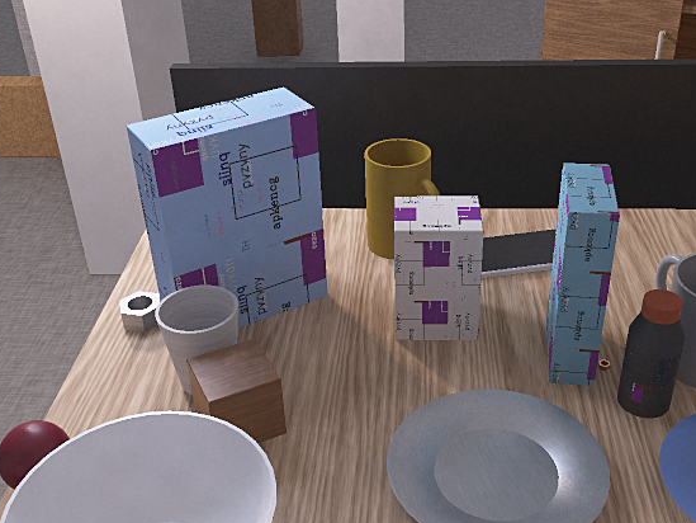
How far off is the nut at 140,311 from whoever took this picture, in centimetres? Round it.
84
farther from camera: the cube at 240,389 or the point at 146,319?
point at 146,319
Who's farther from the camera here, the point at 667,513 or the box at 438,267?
box at 438,267
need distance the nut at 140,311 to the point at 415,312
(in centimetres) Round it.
27
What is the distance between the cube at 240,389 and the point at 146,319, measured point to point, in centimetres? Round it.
20
